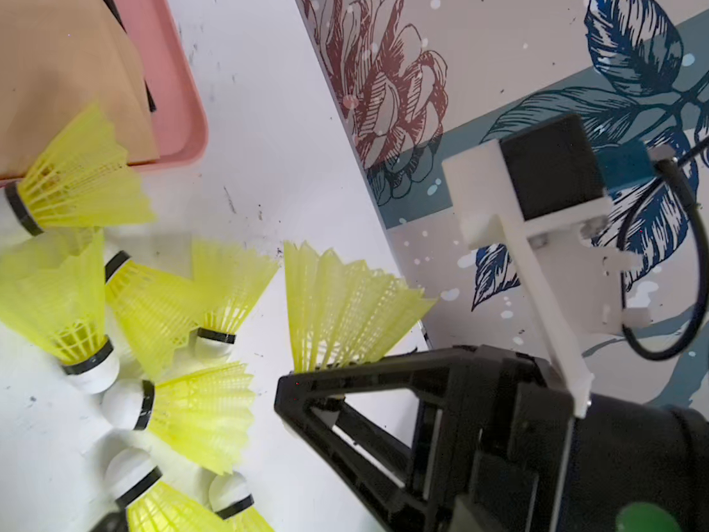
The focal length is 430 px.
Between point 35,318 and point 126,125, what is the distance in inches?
5.47

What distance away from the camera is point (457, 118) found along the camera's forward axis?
54.8 centimetres

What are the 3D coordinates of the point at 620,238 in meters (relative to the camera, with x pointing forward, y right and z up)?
(0.510, 0.282, 0.026)

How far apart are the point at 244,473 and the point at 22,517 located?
14.0 cm

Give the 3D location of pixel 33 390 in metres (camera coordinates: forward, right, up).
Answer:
(0.198, -0.164, -0.060)

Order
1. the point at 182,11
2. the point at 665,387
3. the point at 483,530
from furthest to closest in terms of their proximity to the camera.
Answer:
the point at 665,387 > the point at 182,11 > the point at 483,530

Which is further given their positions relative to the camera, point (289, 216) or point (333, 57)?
point (333, 57)

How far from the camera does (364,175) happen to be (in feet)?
1.909

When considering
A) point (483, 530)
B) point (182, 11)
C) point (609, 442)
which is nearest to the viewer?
point (483, 530)

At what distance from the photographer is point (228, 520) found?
253 millimetres

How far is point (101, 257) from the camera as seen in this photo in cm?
19.7

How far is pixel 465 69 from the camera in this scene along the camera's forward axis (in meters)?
0.524

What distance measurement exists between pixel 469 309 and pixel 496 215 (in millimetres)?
506

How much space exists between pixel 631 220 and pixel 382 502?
1.572ft

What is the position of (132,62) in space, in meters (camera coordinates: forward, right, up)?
(0.272, -0.147, 0.126)

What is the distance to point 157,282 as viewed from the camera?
0.761 feet

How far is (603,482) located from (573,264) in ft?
0.207

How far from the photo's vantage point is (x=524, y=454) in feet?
0.400

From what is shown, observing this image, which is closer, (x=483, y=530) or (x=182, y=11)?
(x=483, y=530)

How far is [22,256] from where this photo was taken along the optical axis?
7.34 inches

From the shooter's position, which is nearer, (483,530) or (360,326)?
(483,530)

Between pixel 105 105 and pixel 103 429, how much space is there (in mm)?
182

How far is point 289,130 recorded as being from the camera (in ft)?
1.401
